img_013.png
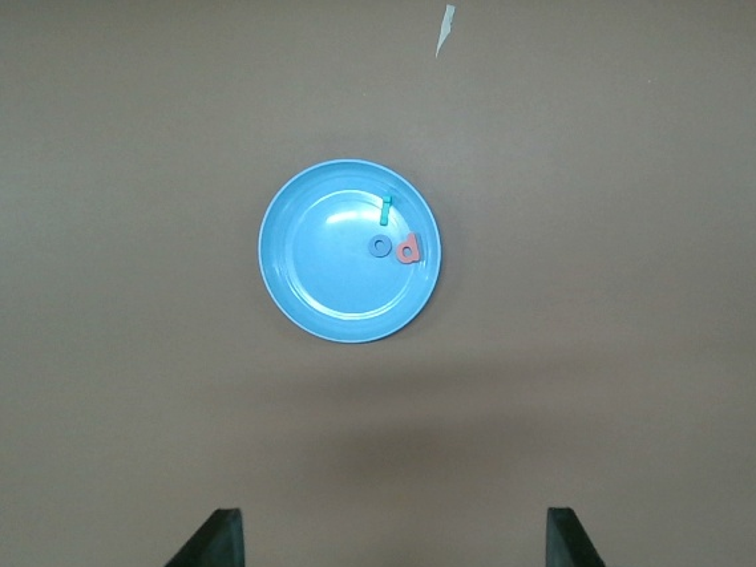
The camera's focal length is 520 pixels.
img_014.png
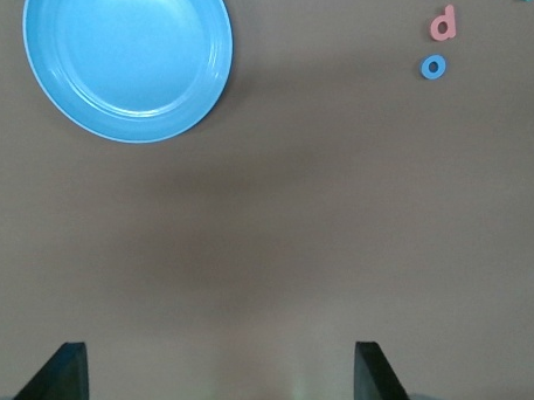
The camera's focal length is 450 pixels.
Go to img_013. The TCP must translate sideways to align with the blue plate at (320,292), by 11.3 centimeters to the left.
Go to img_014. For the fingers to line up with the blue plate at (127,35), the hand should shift 11.2 centimeters to the left.
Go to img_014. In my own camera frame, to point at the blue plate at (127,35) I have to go up.
